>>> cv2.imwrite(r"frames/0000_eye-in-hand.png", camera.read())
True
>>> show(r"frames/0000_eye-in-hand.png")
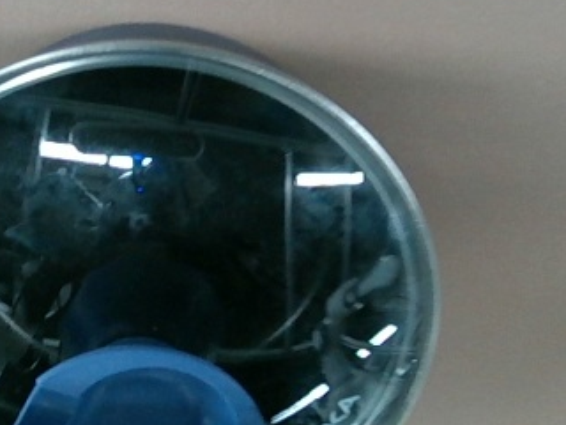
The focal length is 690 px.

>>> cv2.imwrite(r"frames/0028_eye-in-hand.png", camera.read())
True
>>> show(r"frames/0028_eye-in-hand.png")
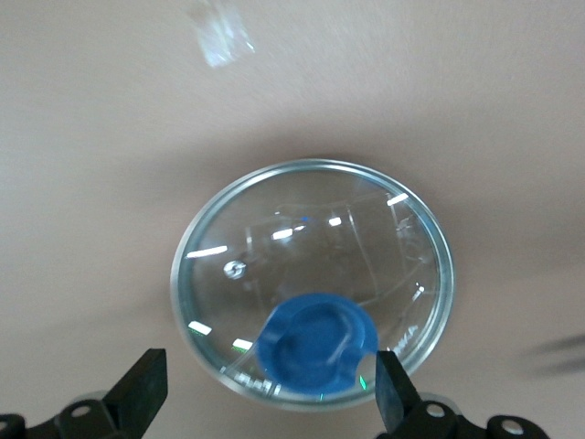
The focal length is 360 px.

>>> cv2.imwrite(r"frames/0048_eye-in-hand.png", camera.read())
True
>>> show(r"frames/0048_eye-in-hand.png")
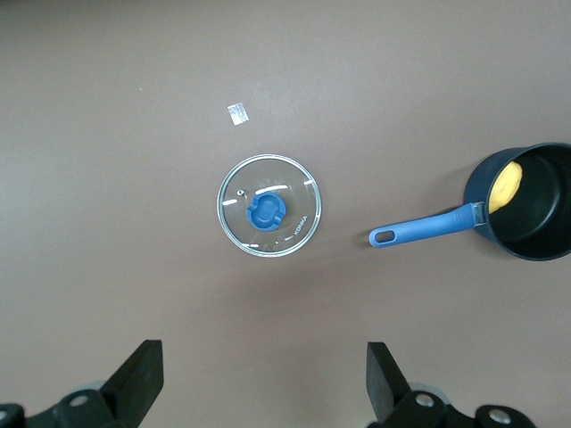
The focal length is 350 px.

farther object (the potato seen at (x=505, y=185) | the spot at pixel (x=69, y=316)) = the spot at pixel (x=69, y=316)
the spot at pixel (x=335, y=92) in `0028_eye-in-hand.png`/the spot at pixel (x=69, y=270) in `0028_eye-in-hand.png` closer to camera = the spot at pixel (x=335, y=92) in `0028_eye-in-hand.png`
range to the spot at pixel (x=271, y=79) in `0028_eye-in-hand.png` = 18.6 centimeters
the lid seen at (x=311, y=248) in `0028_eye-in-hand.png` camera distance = 21.8 centimeters
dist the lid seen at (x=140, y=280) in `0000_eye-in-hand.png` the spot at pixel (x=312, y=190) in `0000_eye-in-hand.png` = 5.4 centimeters
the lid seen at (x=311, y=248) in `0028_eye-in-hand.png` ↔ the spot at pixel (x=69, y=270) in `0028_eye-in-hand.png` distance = 15.2 centimeters
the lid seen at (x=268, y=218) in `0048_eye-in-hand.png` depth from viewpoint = 53.0 centimeters
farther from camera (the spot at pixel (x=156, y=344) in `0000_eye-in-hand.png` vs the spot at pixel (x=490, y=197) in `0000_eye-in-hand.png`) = the spot at pixel (x=490, y=197) in `0000_eye-in-hand.png`
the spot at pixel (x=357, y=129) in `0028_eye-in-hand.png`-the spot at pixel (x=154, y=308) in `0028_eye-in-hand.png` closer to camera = the spot at pixel (x=357, y=129) in `0028_eye-in-hand.png`
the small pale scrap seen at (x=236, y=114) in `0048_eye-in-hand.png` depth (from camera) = 55.3 centimeters
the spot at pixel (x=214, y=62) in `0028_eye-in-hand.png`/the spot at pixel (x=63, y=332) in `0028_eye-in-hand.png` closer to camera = the spot at pixel (x=214, y=62) in `0028_eye-in-hand.png`
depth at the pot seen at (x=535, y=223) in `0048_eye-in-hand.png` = 54.7 centimeters
